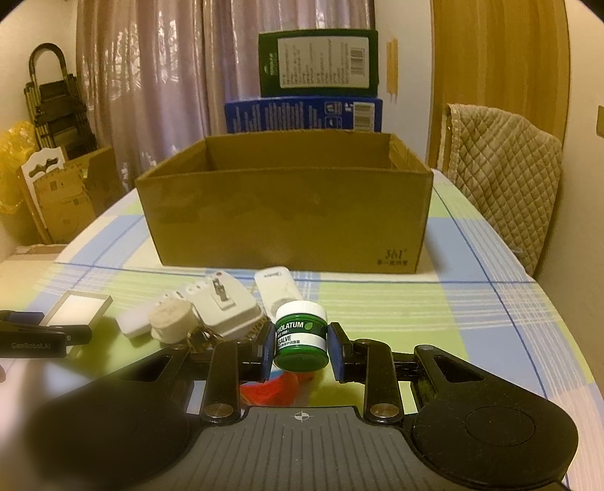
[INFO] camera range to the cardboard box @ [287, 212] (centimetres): 29.4
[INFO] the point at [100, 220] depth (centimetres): 50.8
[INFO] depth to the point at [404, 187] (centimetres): 26.3
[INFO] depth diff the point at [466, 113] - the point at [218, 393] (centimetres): 46.1
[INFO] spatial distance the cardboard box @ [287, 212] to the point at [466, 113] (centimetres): 55.8
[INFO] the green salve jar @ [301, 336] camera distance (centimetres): 12.3
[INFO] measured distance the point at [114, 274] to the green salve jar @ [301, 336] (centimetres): 36.1
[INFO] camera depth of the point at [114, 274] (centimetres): 35.4
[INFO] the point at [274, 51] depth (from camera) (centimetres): 38.3
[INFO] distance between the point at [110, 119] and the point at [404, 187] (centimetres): 195.0
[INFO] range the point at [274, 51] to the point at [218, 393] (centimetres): 50.5
